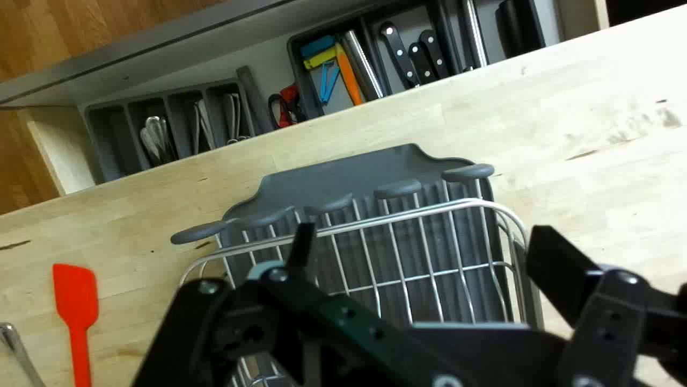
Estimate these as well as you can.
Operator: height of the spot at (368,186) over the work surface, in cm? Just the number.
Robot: 3.5
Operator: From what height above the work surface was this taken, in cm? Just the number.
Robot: 43.8
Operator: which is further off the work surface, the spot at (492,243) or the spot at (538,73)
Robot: spot at (492,243)
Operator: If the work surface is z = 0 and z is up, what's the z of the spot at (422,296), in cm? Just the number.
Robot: 4.9
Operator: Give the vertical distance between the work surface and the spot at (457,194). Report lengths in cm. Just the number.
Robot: 4.8
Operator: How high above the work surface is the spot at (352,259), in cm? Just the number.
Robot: 4.8
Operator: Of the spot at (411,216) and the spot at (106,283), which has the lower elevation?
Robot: spot at (106,283)
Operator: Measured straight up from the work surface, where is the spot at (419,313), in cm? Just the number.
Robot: 4.8
